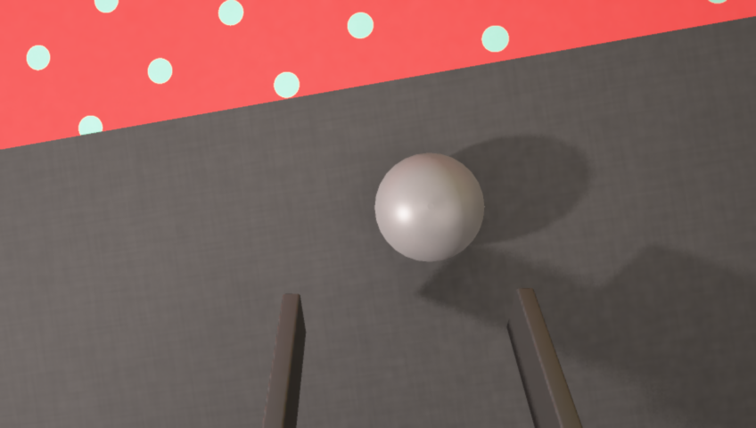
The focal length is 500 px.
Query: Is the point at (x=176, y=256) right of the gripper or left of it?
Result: left
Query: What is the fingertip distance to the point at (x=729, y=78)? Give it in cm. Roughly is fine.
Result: 13
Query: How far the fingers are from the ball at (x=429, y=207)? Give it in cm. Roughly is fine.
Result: 3
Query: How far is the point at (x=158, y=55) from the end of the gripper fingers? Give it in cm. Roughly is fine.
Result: 12
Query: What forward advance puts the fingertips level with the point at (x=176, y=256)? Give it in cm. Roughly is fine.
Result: 4
